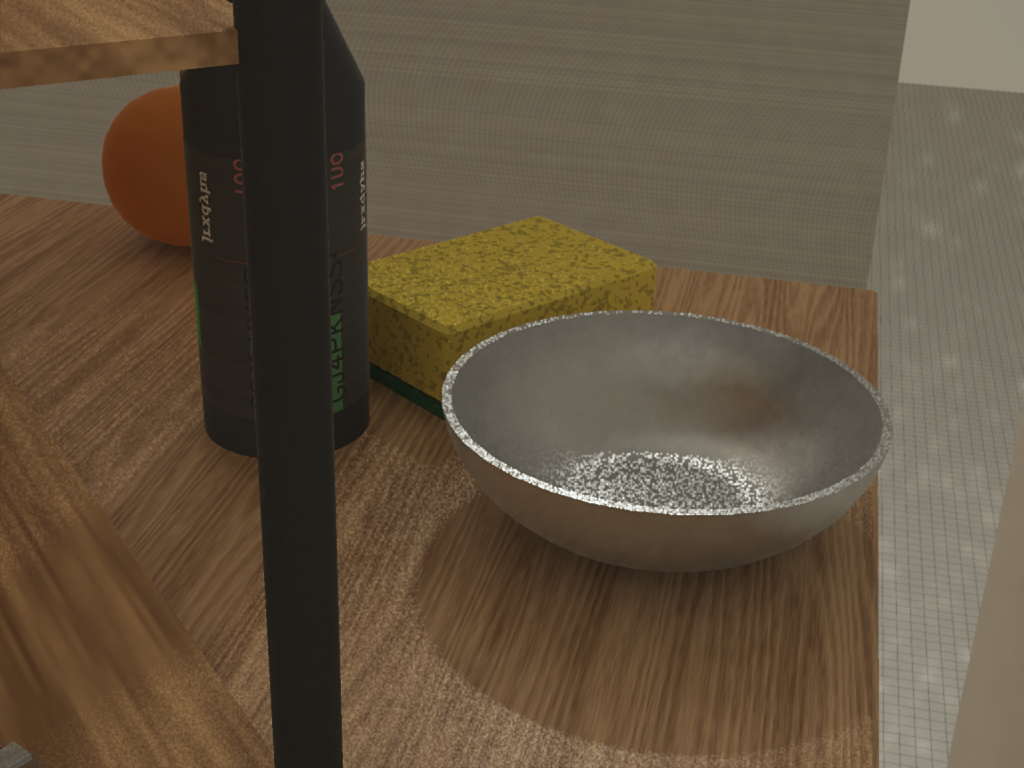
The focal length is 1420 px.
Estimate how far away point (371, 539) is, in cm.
44.7
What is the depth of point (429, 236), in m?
1.036
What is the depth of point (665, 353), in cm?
51.0
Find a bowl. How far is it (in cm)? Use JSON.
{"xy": [665, 436], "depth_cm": 50.0}
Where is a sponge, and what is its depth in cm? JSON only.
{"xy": [488, 296], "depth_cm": 53.0}
